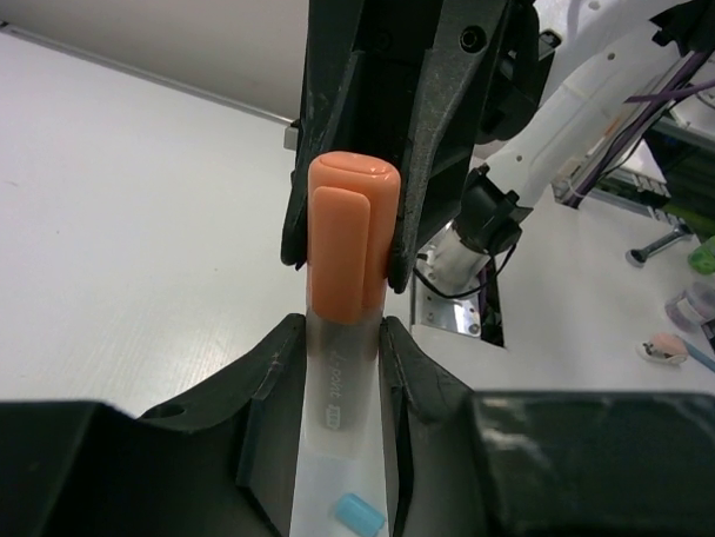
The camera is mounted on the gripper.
[INFO] point 226,452 compared to point 580,429, nearer: Point 580,429.
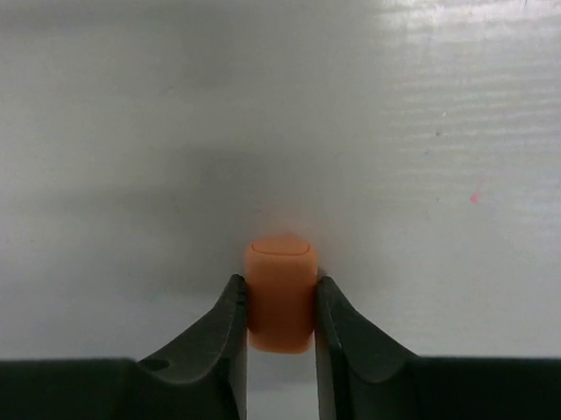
[INFO] point 435,175 compared to point 24,345, nearer: Point 435,175.
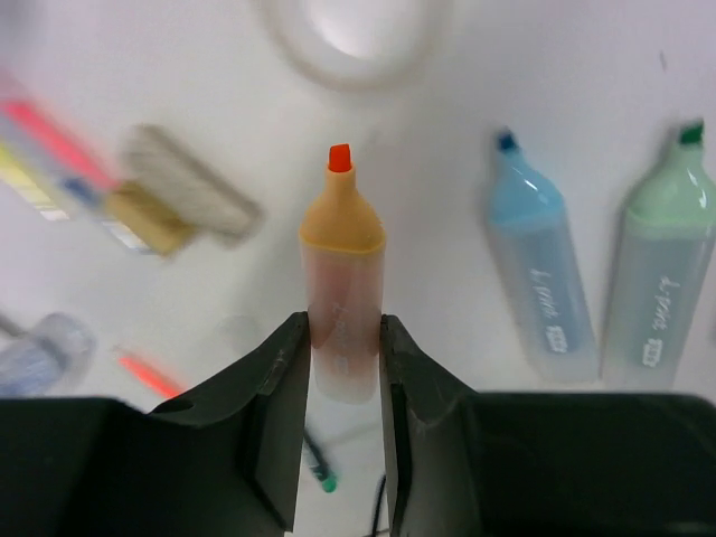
[INFO] point 176,290 compared to point 484,441, nearer: Point 484,441.
